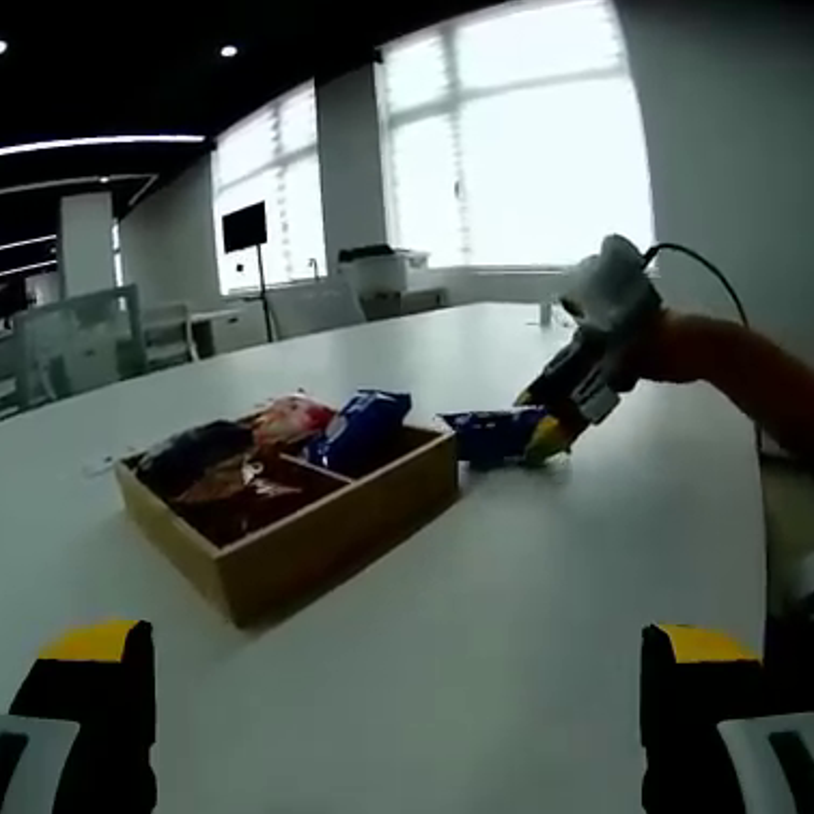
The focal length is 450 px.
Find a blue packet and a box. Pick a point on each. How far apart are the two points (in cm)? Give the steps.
Blue packet: at (369, 423), depth ≈ 34.9 cm
Box: at (253, 576), depth ≈ 21.9 cm
Difference across the image ≈ 9.7 cm
Depth difference = 34.9 - 21.9 = 13.0 cm
Straight-line distance = √(difference across the image² + depth difference²) = √(9.7² + 13.0²) = 16.2 cm
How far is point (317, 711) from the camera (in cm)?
16.3
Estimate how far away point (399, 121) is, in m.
2.583
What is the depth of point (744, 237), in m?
1.515
